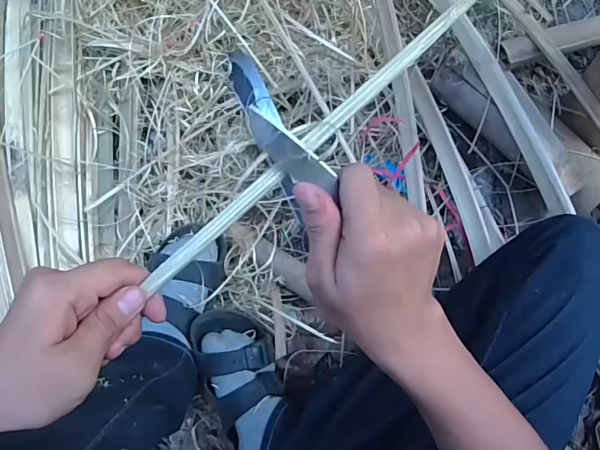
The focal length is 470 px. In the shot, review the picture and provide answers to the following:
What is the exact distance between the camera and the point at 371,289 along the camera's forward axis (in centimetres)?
26.8

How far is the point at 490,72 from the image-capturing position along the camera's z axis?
0.502 m

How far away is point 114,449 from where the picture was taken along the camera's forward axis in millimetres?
350

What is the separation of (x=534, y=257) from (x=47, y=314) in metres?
0.393

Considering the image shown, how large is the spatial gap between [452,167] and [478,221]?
0.245 feet

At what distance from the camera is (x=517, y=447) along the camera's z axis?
28.9 cm

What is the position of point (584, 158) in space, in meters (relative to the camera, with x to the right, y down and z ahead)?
(0.346, -0.076, 0.488)

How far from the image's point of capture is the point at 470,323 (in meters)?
0.426

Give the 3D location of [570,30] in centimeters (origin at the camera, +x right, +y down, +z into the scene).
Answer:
(35.9, -24.2, 49.8)

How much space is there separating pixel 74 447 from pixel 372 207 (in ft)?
0.933

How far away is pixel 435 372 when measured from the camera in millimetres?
295

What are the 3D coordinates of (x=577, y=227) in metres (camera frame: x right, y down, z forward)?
(0.268, 0.004, 0.395)

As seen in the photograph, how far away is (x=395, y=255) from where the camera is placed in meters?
0.264

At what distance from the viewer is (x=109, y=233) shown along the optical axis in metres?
0.629

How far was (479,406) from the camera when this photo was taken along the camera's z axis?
0.965 ft
